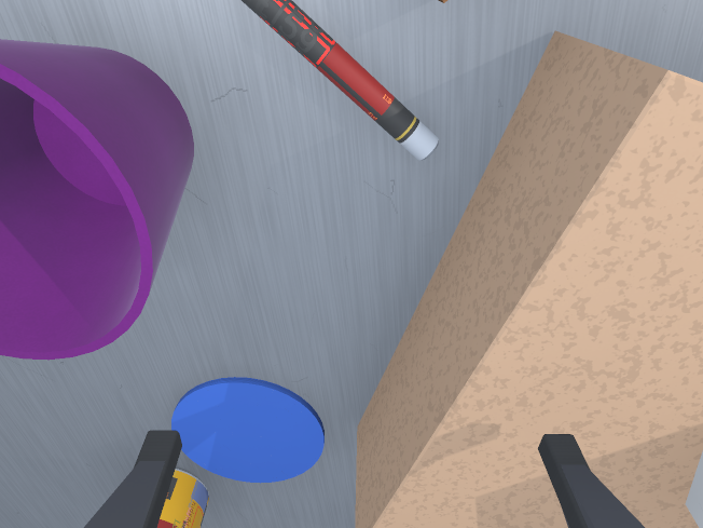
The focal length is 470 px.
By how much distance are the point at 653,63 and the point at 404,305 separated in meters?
0.131

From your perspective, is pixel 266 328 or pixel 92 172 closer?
pixel 92 172

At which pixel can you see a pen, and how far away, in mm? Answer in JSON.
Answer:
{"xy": [333, 63], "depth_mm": 157}

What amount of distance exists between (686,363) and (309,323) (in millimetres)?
148

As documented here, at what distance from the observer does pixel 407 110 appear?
16.8cm

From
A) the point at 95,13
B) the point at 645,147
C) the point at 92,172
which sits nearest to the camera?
the point at 645,147

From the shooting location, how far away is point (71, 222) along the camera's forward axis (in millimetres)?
179

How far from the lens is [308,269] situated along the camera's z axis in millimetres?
213

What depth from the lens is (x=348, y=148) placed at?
0.599 feet

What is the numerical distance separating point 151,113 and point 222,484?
250 mm

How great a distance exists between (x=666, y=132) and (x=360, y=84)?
0.091m

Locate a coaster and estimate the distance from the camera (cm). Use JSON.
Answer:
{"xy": [248, 430], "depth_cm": 26.8}

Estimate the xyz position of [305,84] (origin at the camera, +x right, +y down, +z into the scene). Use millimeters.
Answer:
(-17, -65, 170)

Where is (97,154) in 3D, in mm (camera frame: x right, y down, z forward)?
(-57, -25, 105)

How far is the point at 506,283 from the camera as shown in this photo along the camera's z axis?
14.2cm

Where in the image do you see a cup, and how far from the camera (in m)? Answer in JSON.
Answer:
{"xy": [55, 197], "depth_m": 0.181}

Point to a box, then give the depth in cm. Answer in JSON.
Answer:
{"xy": [562, 325], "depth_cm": 13.5}

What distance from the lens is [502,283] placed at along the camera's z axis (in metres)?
0.144

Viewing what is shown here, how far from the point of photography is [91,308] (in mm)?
149

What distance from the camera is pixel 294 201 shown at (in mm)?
195
